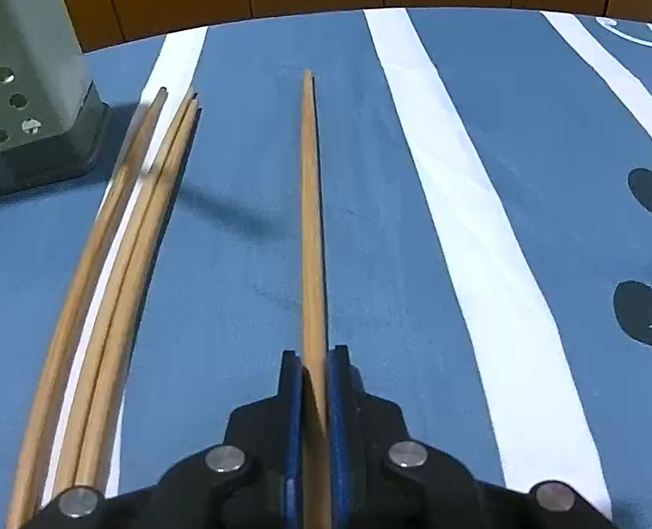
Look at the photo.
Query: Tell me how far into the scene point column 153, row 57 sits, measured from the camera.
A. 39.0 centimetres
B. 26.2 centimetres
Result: B
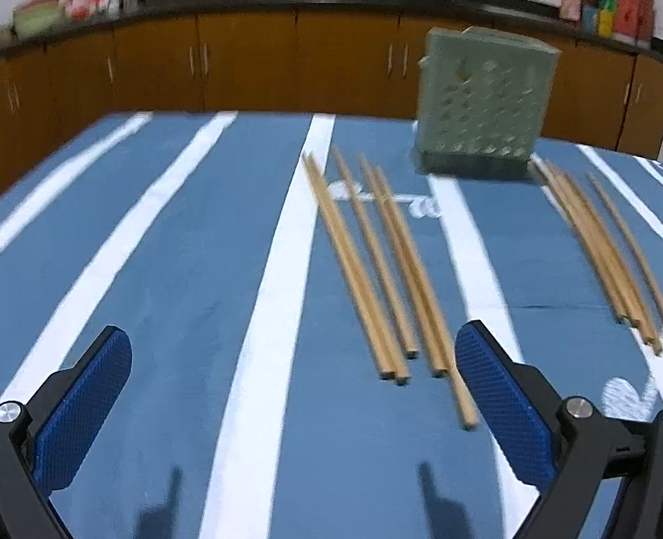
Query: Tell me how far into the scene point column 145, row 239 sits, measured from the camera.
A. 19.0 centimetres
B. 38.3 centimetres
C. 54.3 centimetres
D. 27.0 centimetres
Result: D
